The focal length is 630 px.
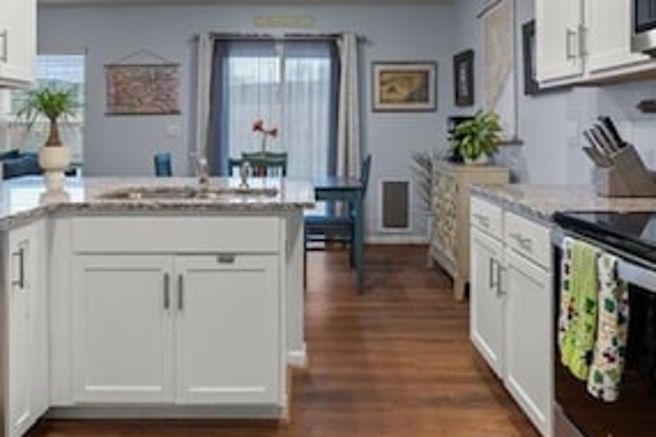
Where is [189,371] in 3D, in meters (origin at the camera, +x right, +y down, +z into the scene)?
(-0.54, 0.57, 2.50)

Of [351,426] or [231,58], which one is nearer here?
[351,426]

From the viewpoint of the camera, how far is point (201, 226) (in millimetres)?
2429

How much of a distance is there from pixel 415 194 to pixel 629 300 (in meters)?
5.13

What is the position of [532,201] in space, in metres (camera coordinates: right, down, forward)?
(0.78, -0.08, 2.52)

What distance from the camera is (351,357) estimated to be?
3.41 m

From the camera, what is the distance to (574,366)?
5.92ft

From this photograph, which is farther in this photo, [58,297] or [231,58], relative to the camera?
[231,58]

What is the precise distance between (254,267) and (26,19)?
1588 mm

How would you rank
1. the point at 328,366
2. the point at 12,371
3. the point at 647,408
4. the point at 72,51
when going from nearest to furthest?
1. the point at 647,408
2. the point at 12,371
3. the point at 328,366
4. the point at 72,51

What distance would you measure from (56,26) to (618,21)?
5.70 meters

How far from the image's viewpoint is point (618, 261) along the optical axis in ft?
5.27

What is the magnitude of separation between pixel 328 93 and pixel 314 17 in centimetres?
81

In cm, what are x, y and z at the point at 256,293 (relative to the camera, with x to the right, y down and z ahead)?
(-28, 27, 248)

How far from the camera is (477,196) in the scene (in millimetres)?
2998

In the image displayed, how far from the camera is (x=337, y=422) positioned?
268 centimetres

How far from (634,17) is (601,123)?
33.3 inches

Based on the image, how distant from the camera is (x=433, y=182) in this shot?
565cm

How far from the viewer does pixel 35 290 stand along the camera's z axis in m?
2.32

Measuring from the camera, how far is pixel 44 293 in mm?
2392

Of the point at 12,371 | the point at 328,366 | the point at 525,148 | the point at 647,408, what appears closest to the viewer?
the point at 647,408

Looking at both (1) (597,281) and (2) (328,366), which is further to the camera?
(2) (328,366)

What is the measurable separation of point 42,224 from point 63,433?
2.69ft
